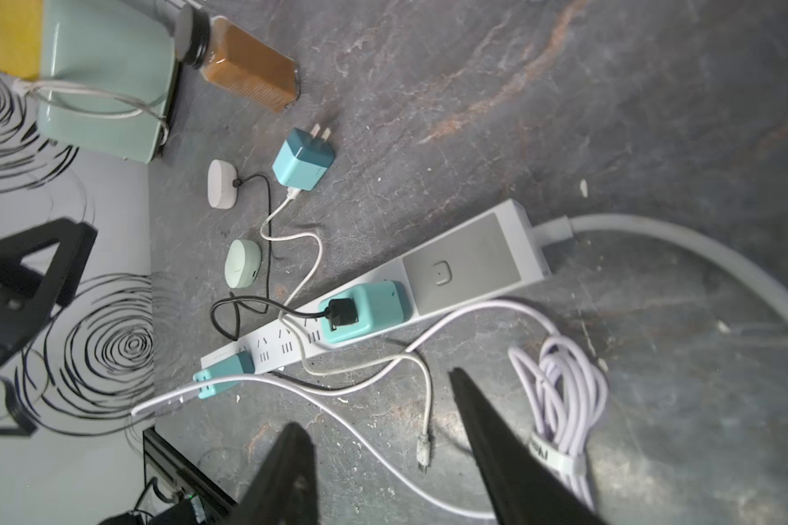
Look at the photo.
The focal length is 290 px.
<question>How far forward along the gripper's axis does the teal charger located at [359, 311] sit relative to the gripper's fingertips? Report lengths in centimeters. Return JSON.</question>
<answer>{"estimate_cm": 9.4}</answer>
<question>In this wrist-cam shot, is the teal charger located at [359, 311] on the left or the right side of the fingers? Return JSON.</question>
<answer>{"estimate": "left"}</answer>
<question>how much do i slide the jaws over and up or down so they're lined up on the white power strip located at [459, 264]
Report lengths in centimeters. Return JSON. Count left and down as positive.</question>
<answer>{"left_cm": -5.1, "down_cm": -0.2}</answer>
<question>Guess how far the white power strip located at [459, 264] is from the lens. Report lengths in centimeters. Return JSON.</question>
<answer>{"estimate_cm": 18.9}</answer>
